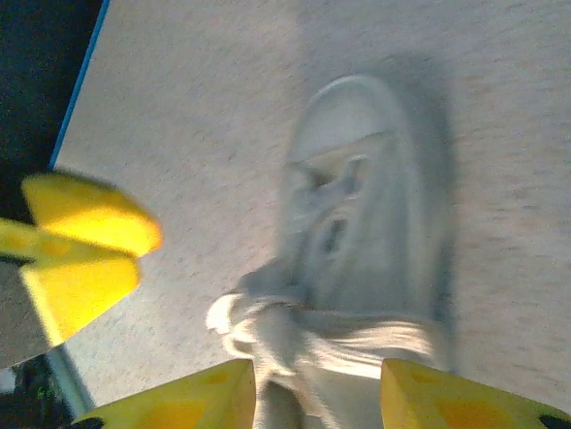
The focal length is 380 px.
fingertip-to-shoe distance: 0.068 m
